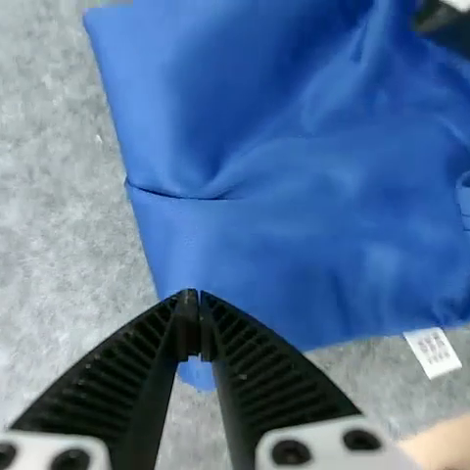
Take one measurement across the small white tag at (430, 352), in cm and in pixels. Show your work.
Physical size ≈ 1.6 cm
Edge pixels: (418, 359), (449, 341)
Apparent size = √((449 − 418)² + (359 − 341)²) = 36 px
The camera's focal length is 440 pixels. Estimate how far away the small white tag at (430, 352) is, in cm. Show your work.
Distance from the camera = focal length × physical size / apparent size = 440 × 1.6 / 36 = 19.6 cm
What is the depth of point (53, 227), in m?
0.194
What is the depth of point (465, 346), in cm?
20.4
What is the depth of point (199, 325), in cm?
11.9
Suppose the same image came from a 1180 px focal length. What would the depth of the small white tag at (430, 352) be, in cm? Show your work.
Distance from the camera = focal length × physical size / apparent size = 1180 × 1.6 / 36 = 52.4 cm
